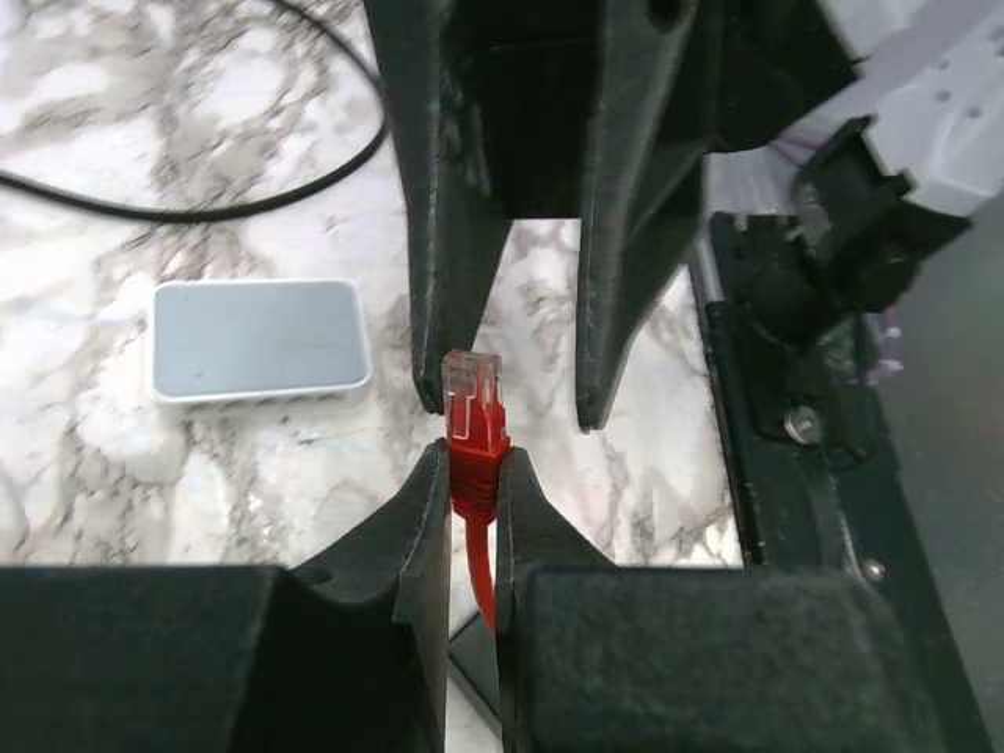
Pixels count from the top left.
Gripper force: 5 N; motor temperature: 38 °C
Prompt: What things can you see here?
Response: Dark gripper jaws, a red piece with a clear tip, a pale rectangular object, a black cable and a marbled surface.

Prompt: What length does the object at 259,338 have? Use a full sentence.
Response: A ruler laid along the object at 259,338 would read about 0.103 m.

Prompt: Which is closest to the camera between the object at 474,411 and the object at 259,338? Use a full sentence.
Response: Of the object at 474,411 and the object at 259,338, the shallower in depth is the object at 474,411.

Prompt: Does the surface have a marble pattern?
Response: Yes, it does.

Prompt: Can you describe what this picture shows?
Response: A close-up from a robot's gripper shows dark jaws around a small red piece with a clear tip, above a marble-patterned surface with other dark equipment nearby.

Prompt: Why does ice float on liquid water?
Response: Ice floats because it is less dense than liquid water.

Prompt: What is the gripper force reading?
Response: 5 N

